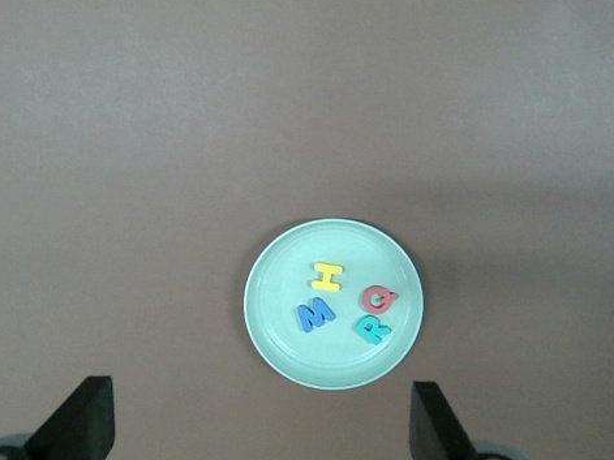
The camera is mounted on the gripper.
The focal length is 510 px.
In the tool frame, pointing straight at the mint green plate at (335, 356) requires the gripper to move down.
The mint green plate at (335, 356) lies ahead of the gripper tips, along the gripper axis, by 41.6 centimetres.
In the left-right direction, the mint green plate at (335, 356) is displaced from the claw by 5.7 centimetres to the right.
